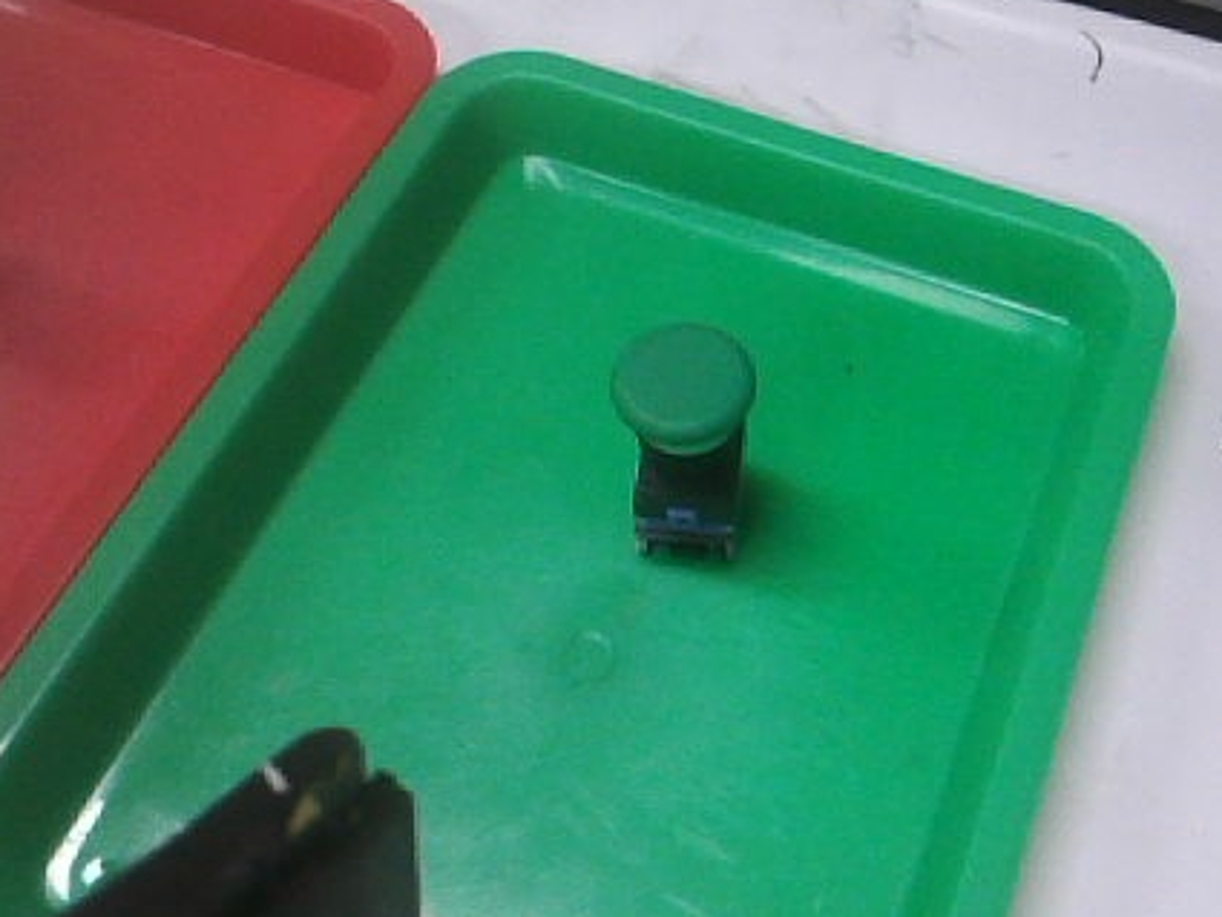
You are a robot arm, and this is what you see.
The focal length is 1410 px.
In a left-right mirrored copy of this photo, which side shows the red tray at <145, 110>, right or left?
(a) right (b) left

a

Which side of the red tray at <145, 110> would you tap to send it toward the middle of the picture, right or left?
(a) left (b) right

a

